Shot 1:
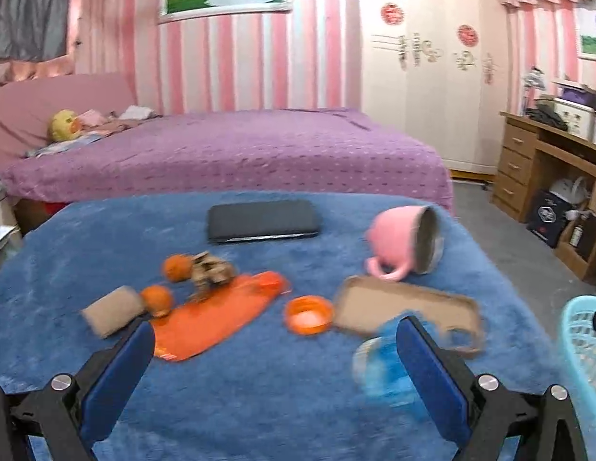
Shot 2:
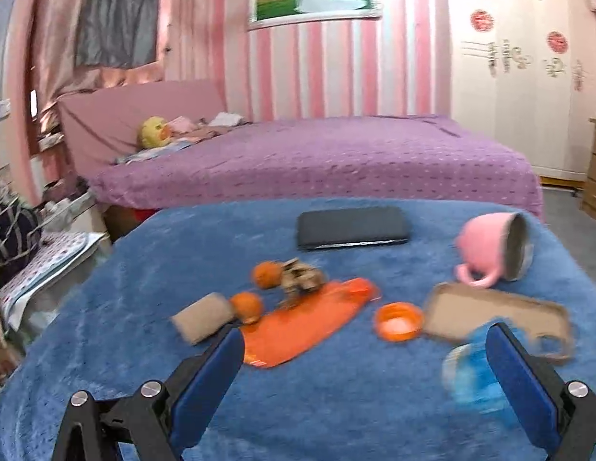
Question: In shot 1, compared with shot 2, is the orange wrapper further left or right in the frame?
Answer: left

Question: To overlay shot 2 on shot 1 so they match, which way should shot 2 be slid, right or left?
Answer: left

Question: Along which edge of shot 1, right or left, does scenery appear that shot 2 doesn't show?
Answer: right

